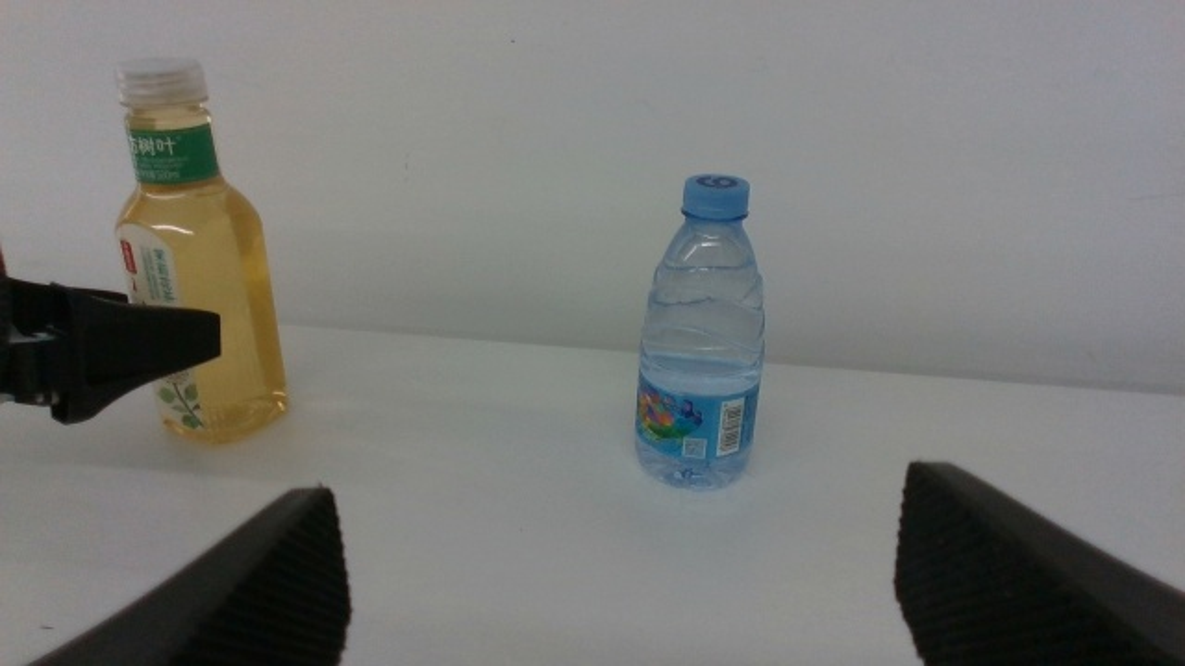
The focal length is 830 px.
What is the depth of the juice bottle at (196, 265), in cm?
45.1
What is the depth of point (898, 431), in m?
0.540
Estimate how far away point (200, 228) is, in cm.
43.7
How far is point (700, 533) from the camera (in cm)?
43.5
